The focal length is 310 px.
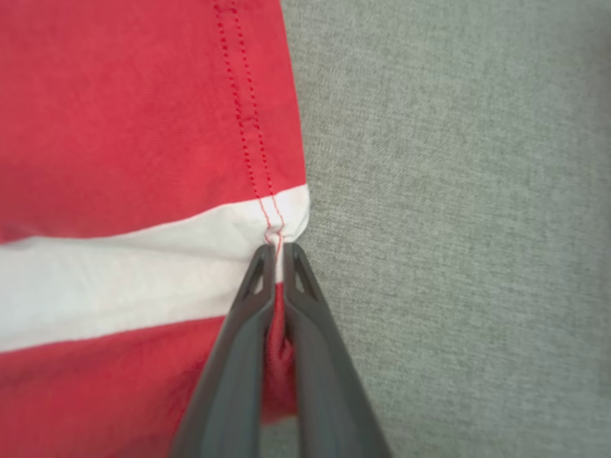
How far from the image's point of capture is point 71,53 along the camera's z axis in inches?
3.81

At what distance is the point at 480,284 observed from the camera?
11.0 centimetres

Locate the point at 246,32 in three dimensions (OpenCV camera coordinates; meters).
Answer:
(-0.021, -0.069, 0.107)

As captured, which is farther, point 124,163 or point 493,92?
point 493,92

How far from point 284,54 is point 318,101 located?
0.02m

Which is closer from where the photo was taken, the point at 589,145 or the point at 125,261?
the point at 125,261

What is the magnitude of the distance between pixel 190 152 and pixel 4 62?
0.07 m

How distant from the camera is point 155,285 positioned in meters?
0.09

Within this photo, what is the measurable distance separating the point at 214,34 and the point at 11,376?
12.7 cm

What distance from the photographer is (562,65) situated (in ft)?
0.47

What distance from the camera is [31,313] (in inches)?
3.24

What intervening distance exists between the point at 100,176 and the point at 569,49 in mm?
199

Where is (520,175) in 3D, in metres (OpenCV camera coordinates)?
(0.078, -0.020, 0.123)

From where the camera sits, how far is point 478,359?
10.6 cm

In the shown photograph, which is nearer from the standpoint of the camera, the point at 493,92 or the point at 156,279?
the point at 156,279

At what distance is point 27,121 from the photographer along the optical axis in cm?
9.0

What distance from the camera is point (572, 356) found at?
11.2cm

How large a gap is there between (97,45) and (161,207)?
0.06 metres

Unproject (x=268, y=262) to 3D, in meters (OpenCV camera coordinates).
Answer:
(-0.011, 0.010, 0.090)

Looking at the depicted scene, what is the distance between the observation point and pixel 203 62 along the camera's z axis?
104mm

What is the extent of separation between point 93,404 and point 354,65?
14.2cm
